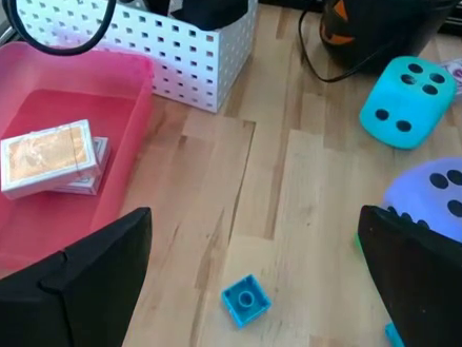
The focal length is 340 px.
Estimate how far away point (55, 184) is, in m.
0.343
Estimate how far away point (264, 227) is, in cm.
35.8
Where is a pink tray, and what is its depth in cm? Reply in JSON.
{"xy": [34, 92], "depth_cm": 45.0}
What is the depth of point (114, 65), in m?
0.416
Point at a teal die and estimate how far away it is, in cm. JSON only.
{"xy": [410, 97], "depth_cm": 37.4}
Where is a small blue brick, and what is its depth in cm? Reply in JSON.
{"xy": [247, 301], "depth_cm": 30.0}
